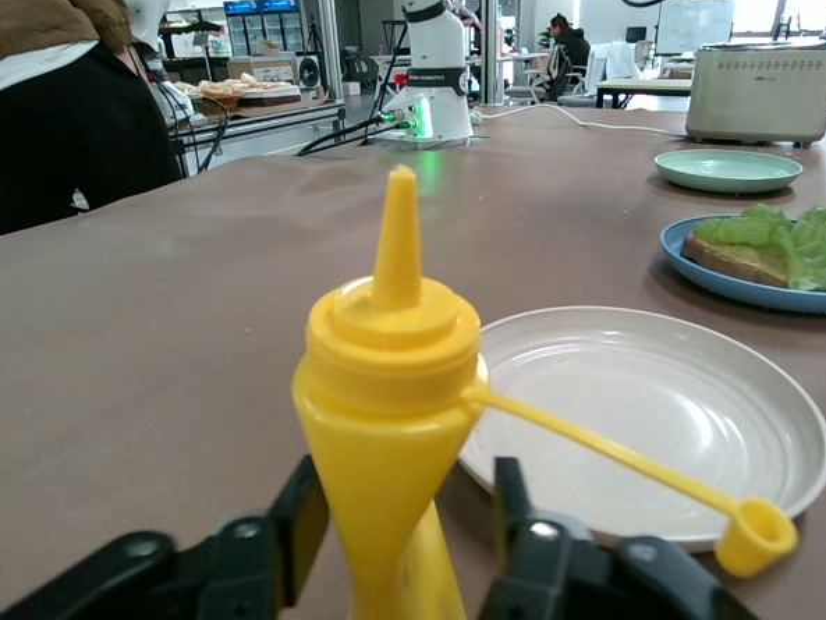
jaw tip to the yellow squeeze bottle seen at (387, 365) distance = 7.6 cm
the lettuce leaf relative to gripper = 32.8 cm right; 6.3 cm up; 30.0 cm forward
